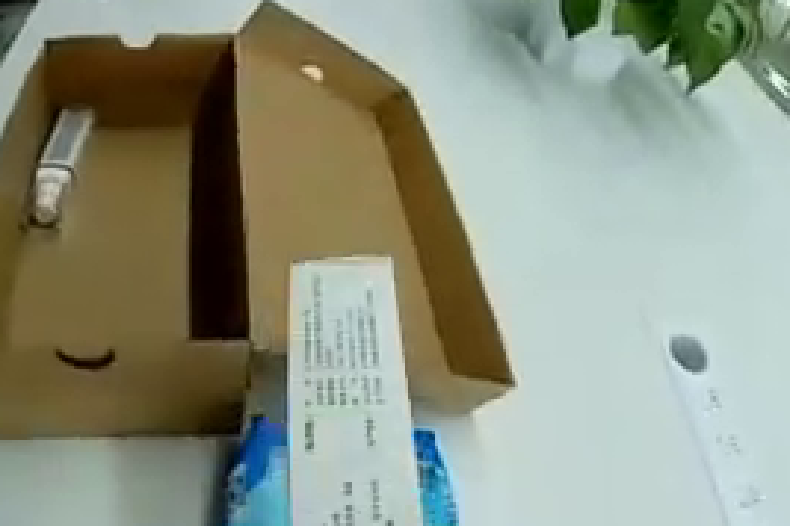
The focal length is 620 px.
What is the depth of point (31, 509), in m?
0.292
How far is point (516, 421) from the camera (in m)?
0.392
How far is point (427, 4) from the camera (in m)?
0.747
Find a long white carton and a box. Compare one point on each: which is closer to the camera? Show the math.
Long white carton: pixel (350, 500), depth: about 12.4 cm
Box: pixel (205, 234), depth: about 42.2 cm
Comparison: 12.4 < 42.2
Closer: long white carton
